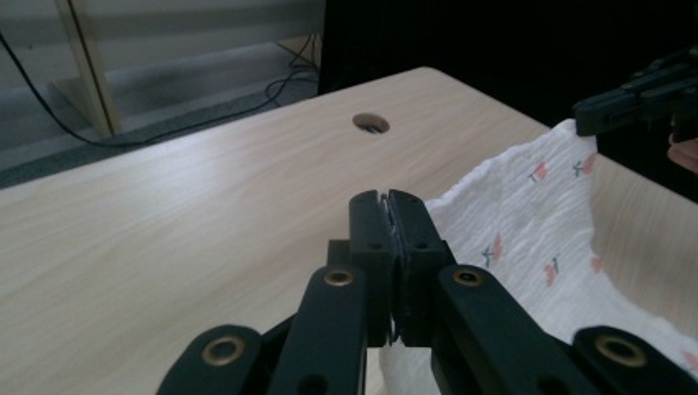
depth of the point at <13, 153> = 117.2 centimetres
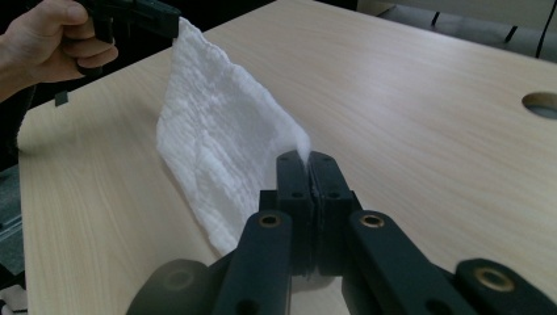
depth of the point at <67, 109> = 46.8 centimetres
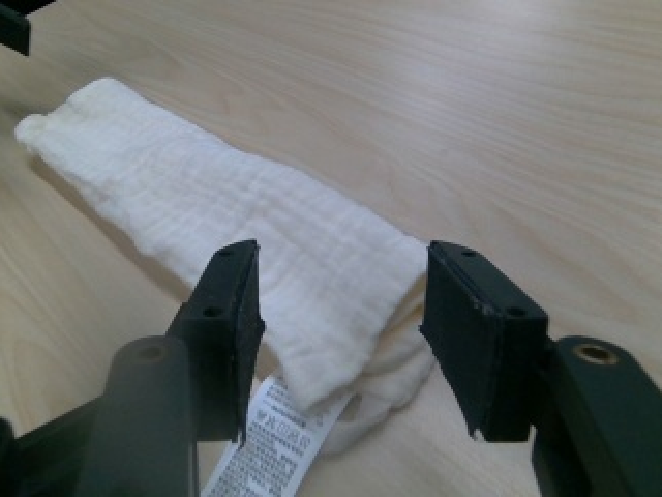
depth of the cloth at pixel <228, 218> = 19.6 centimetres
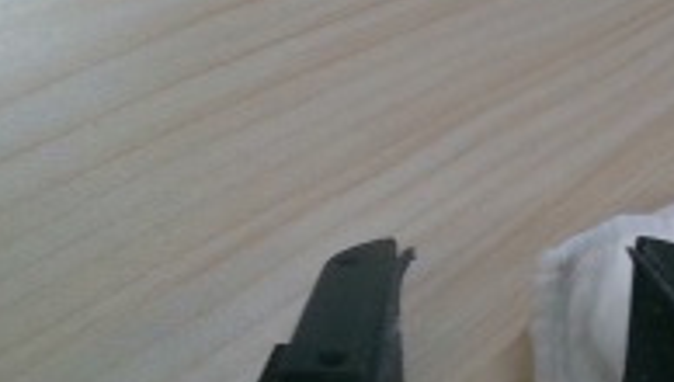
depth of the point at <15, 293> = 12.8 centimetres
